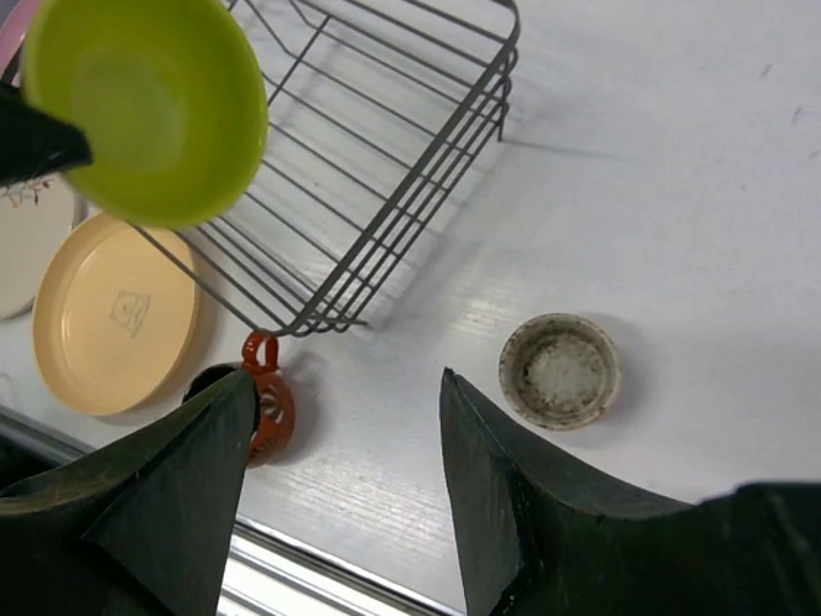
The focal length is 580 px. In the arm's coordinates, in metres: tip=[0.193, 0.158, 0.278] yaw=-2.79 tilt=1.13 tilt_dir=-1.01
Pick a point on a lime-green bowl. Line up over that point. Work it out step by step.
Lime-green bowl: pixel (136, 56)
Going straight down, the gripper lands at: (519, 422)
Gap right in the image ≈ -0.116 m
Gap up in the image ≈ 0.151 m
Image right, in the arm's axes = (cos(yaw), sin(yaw)) = (cos(-2.79), sin(-2.79)) = (-0.939, -0.344)
Image up, in the arm's axes = (-sin(yaw), cos(yaw)) = (0.344, -0.939)
Move = gap right * image right + gap up * image up = -0.116 * (-0.939, -0.344) + 0.151 * (0.344, -0.939) = (0.161, -0.102) m
Target = tip + move = (0.193, 0.158) + (0.161, -0.102) = (0.354, 0.056) m
Length of the move = sqrt(0.161^2 + (-0.102)^2) = 0.191 m
Lined up before the move (within 0.02 m)? 0.191 >= 0.02, so no
